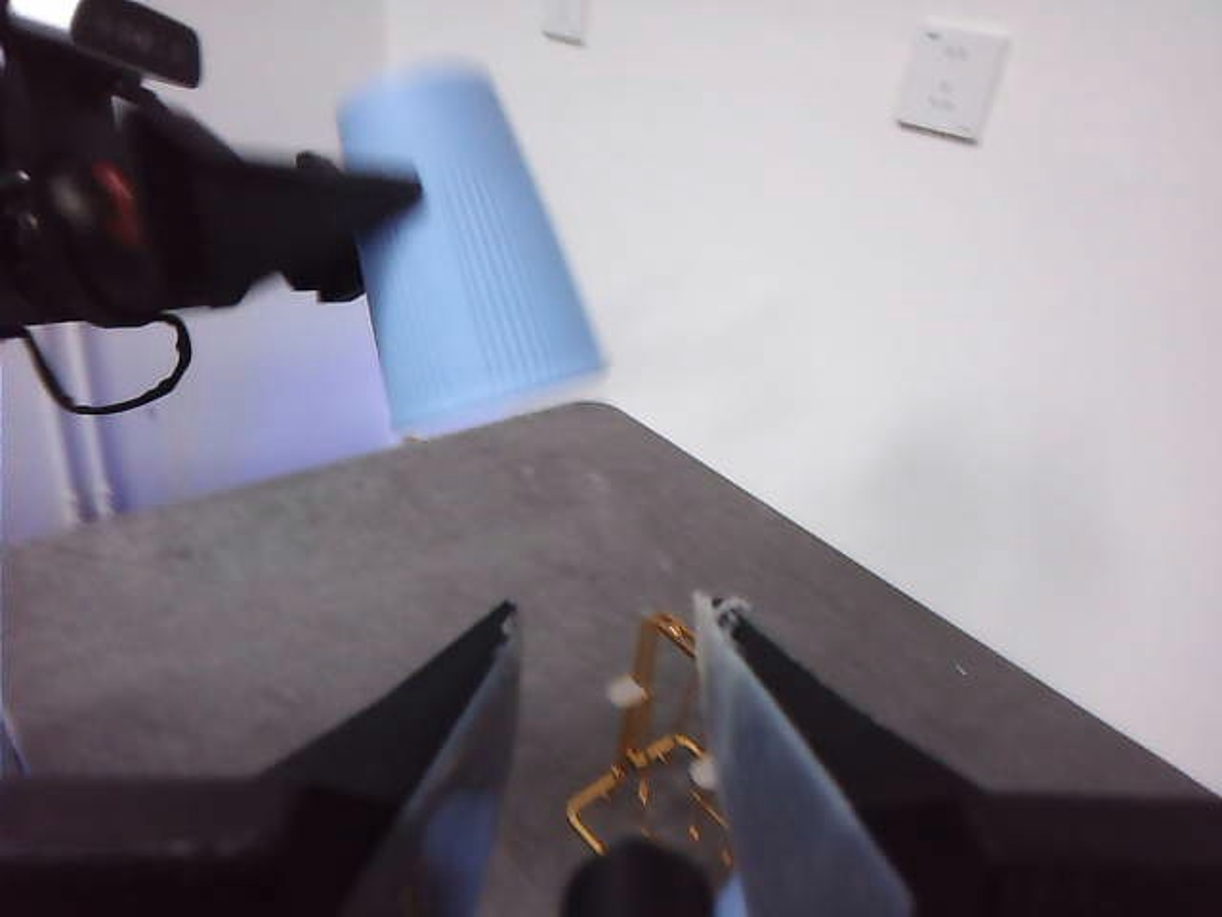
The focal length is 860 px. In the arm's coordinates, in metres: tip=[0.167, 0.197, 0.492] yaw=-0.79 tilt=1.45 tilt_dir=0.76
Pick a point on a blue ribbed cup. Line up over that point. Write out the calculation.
Blue ribbed cup: at (482, 325)
Going straight down, the gripper lands at: (565, 885)
Gap right in the image ≈ -0.042 m
Gap up in the image ≈ 0.143 m
Image right, in the arm's axes = (cos(yaw), sin(yaw)) = (cos(-0.79), sin(-0.79)) = (0.704, -0.710)
Image up, in the arm's axes = (-sin(yaw), cos(yaw)) = (0.710, 0.704)
Move = gap right × image right + gap up × image up = -0.042 × (0.704, -0.710) + 0.143 × (0.710, 0.704) = (0.072, 0.130) m
Goal = tip + move = (0.167, 0.197) + (0.072, 0.130) = (0.239, 0.327) m
Length of the move = √(0.072² + 0.130²) = 0.149 m
Lined up before the move (within 0.02 m)? 0.149 ≥ 0.02, so no
